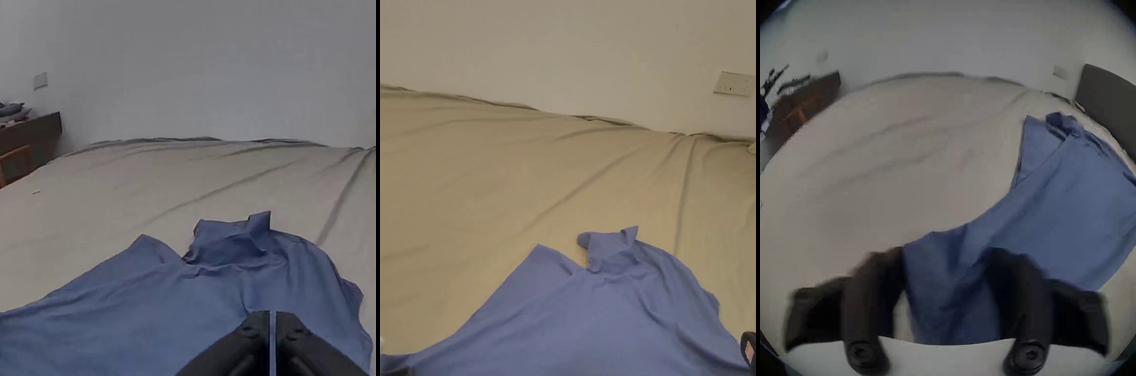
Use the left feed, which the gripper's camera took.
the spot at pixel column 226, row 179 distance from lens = 80 cm
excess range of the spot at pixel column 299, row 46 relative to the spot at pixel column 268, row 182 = 29 cm
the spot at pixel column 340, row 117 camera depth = 107 cm
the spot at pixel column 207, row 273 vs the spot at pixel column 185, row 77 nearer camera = the spot at pixel column 207, row 273
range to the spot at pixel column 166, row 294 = 38 cm
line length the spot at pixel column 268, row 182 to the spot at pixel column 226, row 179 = 13 cm
